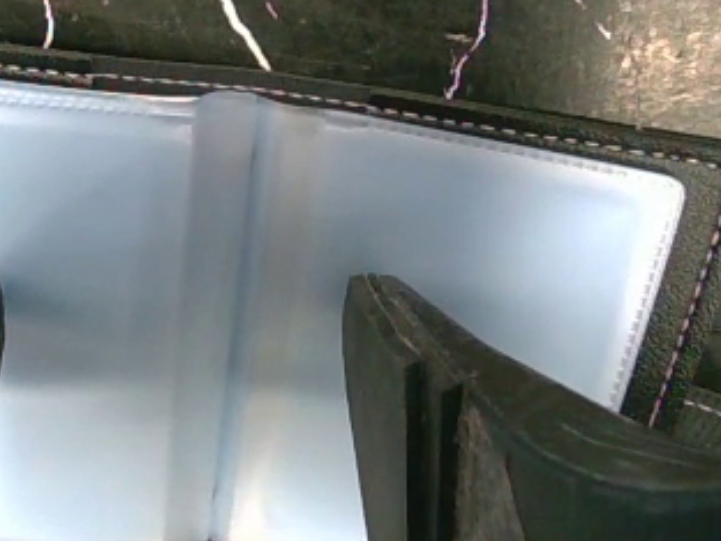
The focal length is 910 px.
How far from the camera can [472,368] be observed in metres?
0.103

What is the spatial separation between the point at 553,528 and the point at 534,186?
7.8cm

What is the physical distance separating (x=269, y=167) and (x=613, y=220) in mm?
52

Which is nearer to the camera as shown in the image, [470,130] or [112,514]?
[470,130]

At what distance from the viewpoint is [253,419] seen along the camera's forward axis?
16.8 centimetres

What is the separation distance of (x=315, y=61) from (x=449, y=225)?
0.033 metres

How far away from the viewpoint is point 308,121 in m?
0.140

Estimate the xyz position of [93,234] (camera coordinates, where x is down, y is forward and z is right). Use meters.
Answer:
(-0.006, 0.140, -0.042)

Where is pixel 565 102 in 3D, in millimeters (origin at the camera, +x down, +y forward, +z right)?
(-25, 140, 30)

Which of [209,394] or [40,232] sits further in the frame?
[209,394]

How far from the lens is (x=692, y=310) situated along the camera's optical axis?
0.150 m

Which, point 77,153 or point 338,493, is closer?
point 77,153

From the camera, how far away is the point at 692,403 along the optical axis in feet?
0.530

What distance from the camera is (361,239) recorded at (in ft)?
0.483

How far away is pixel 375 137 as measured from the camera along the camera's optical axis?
140 millimetres

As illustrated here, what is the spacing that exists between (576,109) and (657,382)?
0.047m

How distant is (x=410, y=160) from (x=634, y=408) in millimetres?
56

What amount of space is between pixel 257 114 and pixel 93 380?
55 millimetres

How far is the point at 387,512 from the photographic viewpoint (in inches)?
4.77

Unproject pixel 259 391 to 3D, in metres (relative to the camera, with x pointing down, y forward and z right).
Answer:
(0.022, 0.164, -0.018)

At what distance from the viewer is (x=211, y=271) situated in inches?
5.91
